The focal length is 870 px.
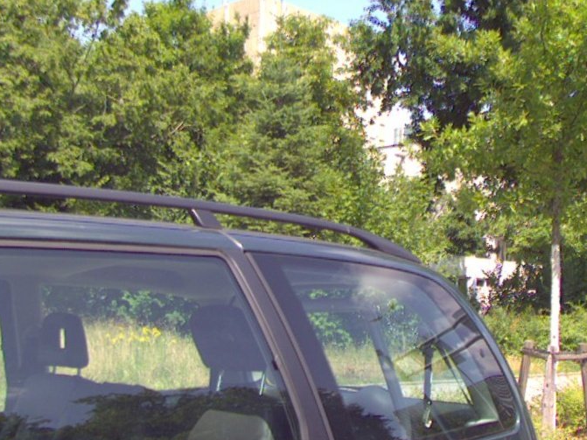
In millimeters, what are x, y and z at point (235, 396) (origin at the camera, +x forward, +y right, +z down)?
(3734, -257, 743)

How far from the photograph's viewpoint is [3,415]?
3.06 meters

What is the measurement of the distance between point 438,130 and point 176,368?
6846mm

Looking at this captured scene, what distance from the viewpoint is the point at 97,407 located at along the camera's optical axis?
3.32m

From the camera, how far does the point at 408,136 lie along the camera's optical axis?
9.30 m

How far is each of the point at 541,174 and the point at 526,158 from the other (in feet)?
1.00

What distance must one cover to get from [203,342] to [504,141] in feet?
24.6

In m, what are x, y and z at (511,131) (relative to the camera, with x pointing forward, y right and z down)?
(8.89, 2.15, -0.82)

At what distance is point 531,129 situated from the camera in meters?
8.93

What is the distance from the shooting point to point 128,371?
2606mm

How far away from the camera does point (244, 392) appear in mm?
3653

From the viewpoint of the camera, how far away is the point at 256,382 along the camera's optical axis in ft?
12.2

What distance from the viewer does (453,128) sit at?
28.9ft

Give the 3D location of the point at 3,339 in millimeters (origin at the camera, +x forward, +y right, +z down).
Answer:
(1621, -556, 220)

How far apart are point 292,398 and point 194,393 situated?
0.42 m

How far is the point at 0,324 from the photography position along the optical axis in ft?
5.28
